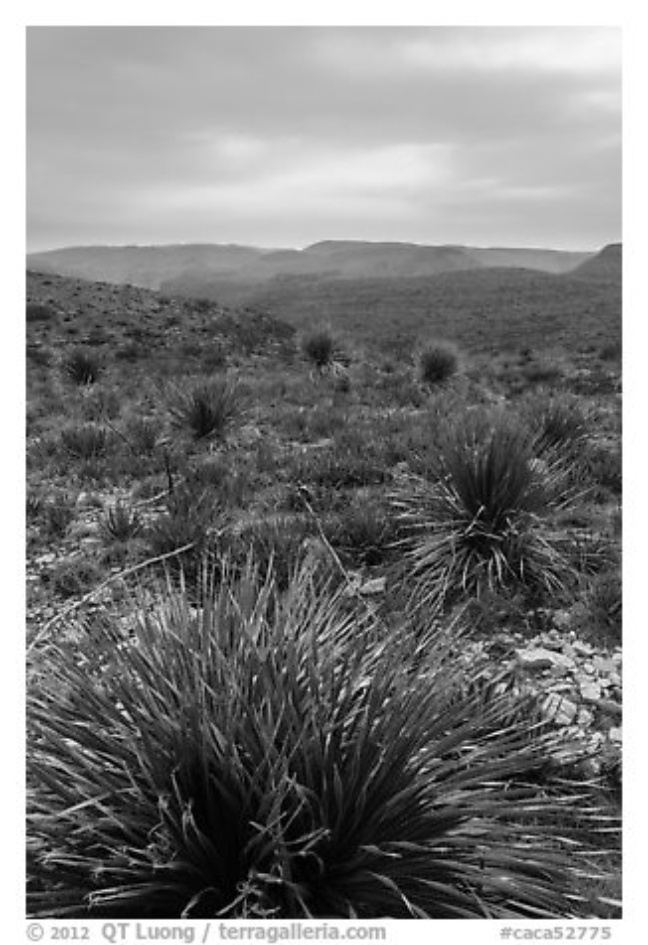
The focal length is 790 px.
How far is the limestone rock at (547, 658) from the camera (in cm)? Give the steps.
Edge pixels: (515, 658), (571, 660)
Actual span ~ 32.1 cm
Apparent span = sqrt((571 - 515)**2 + (660 - 658)**2) = 56 px
Depth = focal length * actual span / apparent span = 790 * 32.1 / 56 = 452.8 cm
